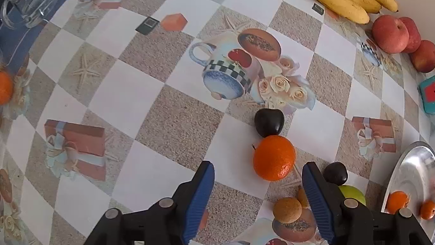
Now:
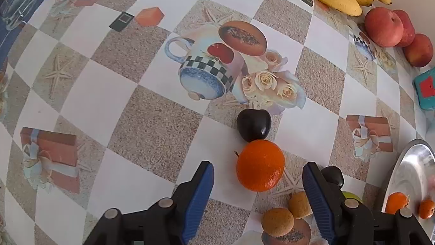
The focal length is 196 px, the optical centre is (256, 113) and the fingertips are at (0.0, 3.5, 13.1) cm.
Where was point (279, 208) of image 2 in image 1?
[289, 197]
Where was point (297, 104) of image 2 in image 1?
[307, 105]
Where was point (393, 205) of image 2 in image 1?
[394, 203]
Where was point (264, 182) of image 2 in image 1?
[276, 173]
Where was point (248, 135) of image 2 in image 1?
[264, 131]
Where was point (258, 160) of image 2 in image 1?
[272, 154]
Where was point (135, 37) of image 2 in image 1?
[161, 41]
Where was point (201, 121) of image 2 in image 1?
[222, 118]
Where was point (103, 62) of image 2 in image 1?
[131, 62]
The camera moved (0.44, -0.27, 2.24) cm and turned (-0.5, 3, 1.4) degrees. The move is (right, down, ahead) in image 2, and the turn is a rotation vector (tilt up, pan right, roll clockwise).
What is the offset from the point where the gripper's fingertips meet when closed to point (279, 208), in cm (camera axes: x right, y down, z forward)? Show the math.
Same point in image 1: (289, 197)
Lens distortion: too large to triangulate
Estimated depth: about 14.7 cm
Right of the camera: about 1.9 cm
Down from the camera: about 7.8 cm
From the fingertips = (right, down, depth) - fingertips = (1.9, 7.8, 14.7) - (0.0, 3.5, 13.1) = (1.9, 4.3, 1.6) cm
Would the fingertips close on that exact spot? no
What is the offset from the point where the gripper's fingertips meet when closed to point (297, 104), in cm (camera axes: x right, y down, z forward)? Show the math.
Same point in image 1: (307, 105)
Lens distortion: small
With the camera's turn undone = (307, 105) rotated by (0.5, -3, -1.4) degrees = (296, 102)
Disparity in y = 102 - 104 = -2 px, too small to triangulate
Estimated depth: about 19.3 cm
Right of the camera = (x - centre x) * depth / focal length = (297 - 256) * 19.3 / 196 = 4.0 cm
Down from the camera = (y - centre y) * depth / focal length = (104 - 113) * 19.3 / 196 = -0.9 cm
From the fingertips = (right, down, depth) - fingertips = (4.0, -0.9, 19.3) - (0.0, 3.5, 13.1) = (4.0, -4.4, 6.2) cm
Would the fingertips close on that exact spot? no
